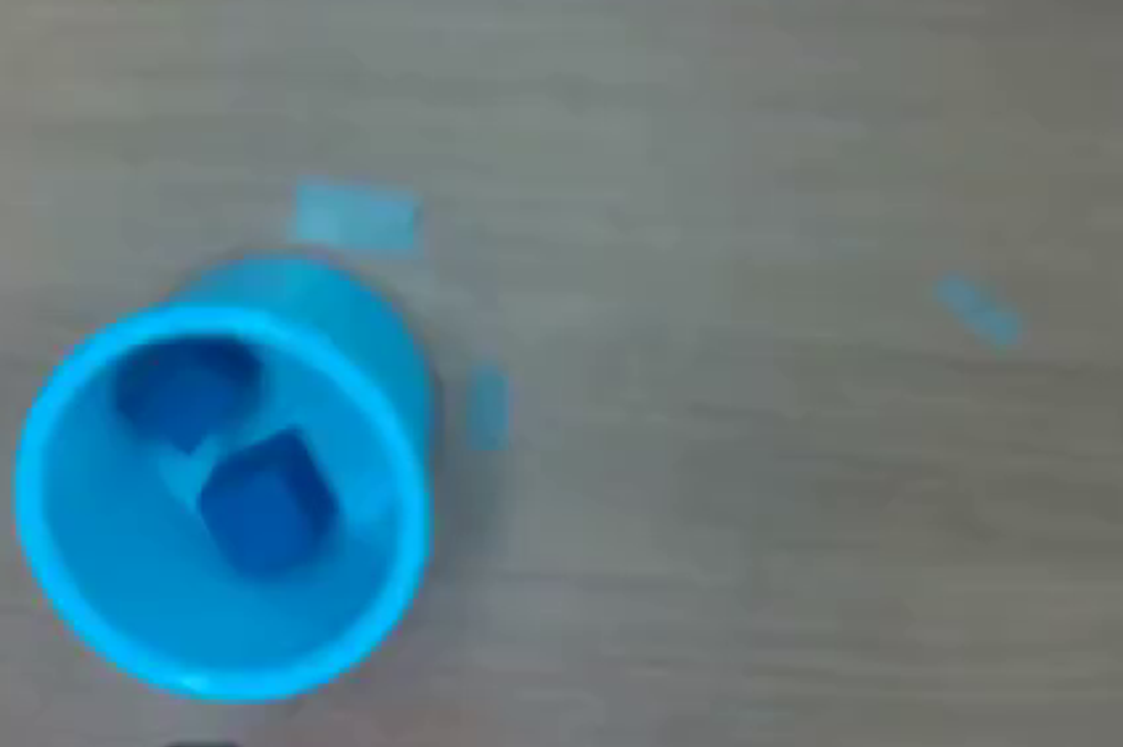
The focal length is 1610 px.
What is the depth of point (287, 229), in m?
0.44
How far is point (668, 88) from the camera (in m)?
0.41
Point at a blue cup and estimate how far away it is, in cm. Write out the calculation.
Location: (332, 369)
Endpoints: (17, 478), (427, 478)
Span in the image = 427 − 17 = 410 px
Physical span ≈ 9.9 cm
Distance from the camera = focal length × physical span / span in the image = 1610 × 9.9 / 410 = 38.9 cm
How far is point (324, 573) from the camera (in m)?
0.43
